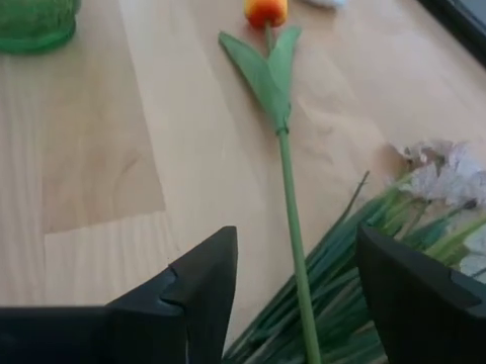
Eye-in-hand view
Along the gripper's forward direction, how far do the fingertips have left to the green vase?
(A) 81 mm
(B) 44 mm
A

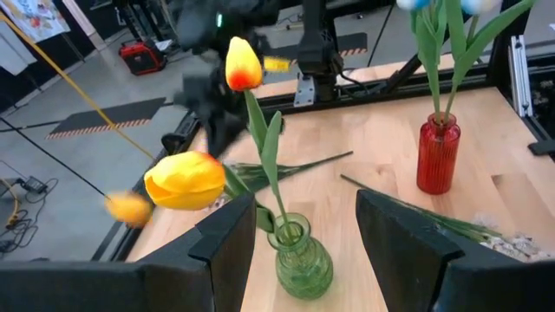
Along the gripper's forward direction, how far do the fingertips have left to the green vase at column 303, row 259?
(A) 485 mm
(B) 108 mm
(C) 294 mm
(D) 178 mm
D

